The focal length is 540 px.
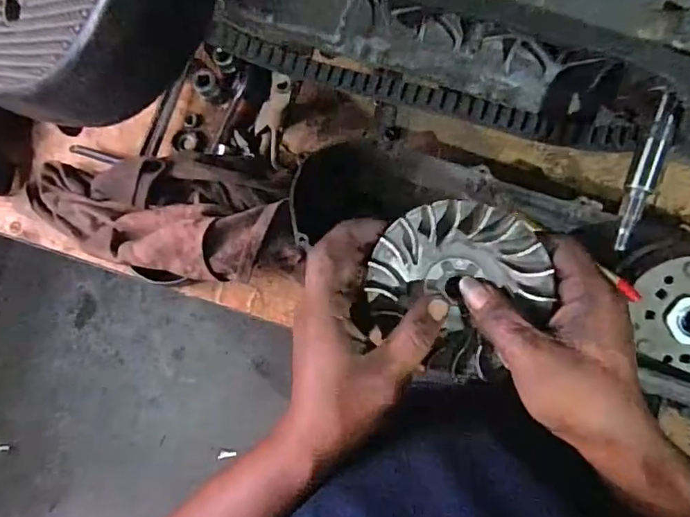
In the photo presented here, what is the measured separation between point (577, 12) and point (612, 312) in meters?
0.154

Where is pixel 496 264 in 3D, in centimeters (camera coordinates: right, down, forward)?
(9.1, 0.4, 32.4)

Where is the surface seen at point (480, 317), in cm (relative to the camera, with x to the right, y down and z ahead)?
(8.0, 3.5, 31.8)

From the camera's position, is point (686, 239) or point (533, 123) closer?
point (533, 123)

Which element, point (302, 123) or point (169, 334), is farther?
point (169, 334)

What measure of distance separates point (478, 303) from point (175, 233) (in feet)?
1.115

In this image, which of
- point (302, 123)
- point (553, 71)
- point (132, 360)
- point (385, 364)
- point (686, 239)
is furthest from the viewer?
point (132, 360)

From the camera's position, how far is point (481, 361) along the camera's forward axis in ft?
1.094

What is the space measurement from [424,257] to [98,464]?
1.332 metres

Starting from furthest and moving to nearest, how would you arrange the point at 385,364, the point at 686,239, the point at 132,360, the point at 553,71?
the point at 132,360 > the point at 686,239 > the point at 553,71 > the point at 385,364

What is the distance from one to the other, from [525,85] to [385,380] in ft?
0.795

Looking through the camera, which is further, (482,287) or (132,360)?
(132,360)

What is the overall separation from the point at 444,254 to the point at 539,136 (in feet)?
0.427

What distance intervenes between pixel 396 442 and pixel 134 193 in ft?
1.270

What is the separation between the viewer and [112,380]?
4.458 feet

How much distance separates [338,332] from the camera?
1.024 feet

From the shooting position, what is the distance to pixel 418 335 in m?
0.315

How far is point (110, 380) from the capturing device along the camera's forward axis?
4.465 ft

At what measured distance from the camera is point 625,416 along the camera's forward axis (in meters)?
0.284

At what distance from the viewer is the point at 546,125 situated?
388 mm

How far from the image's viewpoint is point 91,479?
53.35 inches

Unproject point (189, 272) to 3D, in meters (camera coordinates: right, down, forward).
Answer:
(-0.164, 0.014, 0.560)

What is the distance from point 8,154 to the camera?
651 millimetres
